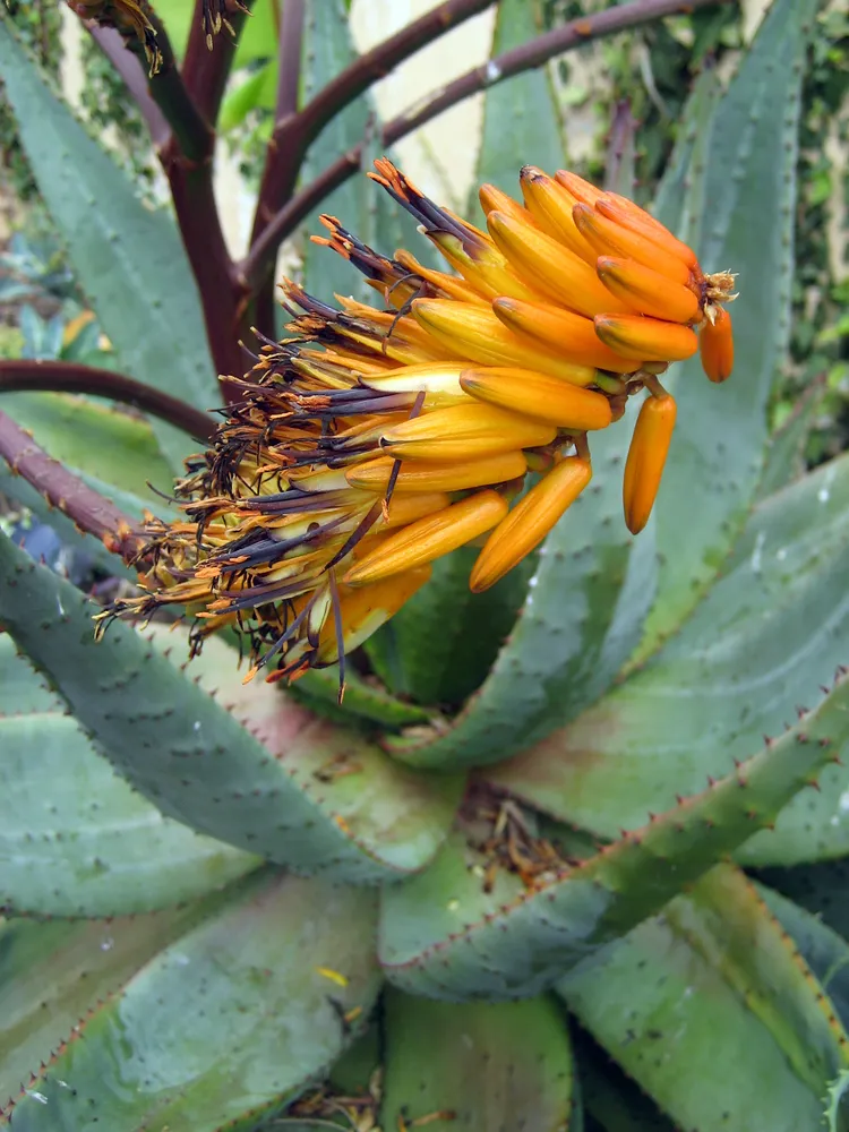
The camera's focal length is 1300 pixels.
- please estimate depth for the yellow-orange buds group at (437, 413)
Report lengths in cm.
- Depth: 25.4 centimetres.
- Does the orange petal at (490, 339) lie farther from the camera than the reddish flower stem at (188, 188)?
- no
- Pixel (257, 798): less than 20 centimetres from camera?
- no
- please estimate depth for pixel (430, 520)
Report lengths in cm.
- It's about 26.4 centimetres away.
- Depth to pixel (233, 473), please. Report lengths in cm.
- Its depth is about 29.6 centimetres.
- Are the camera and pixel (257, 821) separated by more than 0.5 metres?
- no
